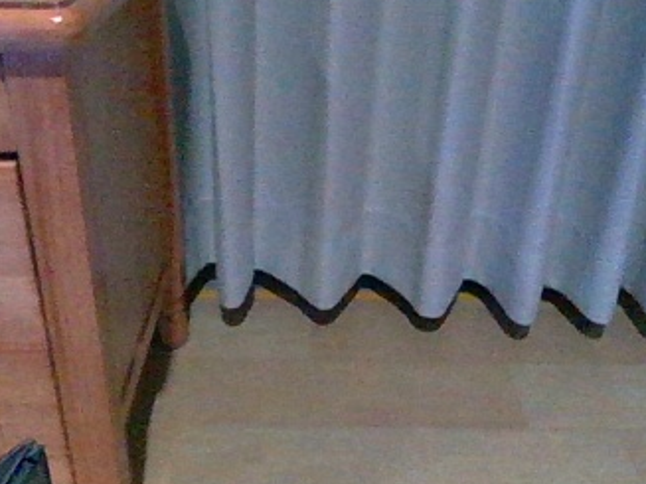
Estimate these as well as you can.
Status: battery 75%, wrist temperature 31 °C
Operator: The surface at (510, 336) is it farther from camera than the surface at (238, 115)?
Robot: Yes
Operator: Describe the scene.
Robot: A pale blue-grey curtain with a dark bottom edge hangs in folds just above a light wood-look floor. On the left stands a piece of brown wooden furniture, and a small part of a dark object shows in the bottom left corner. The image is rather grainy.
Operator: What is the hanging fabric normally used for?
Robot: It is a curtain, normally used to cover a window and block light or give privacy.
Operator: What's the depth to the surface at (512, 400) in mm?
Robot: About 970 millimetres.
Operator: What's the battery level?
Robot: 75%
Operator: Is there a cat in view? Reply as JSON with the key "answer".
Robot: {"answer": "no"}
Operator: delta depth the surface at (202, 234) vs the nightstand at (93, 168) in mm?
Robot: Estimated 483 millimetres.
